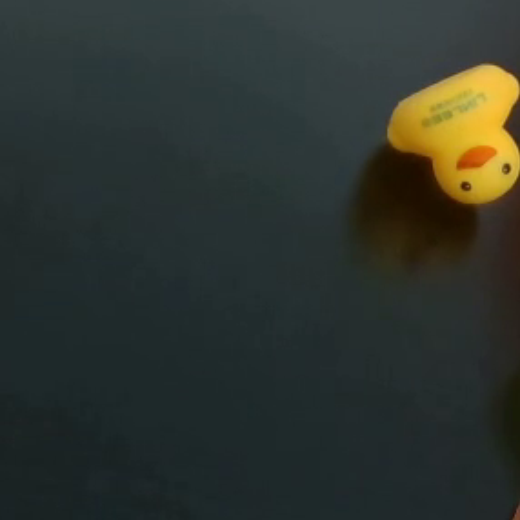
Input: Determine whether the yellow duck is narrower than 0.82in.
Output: nope
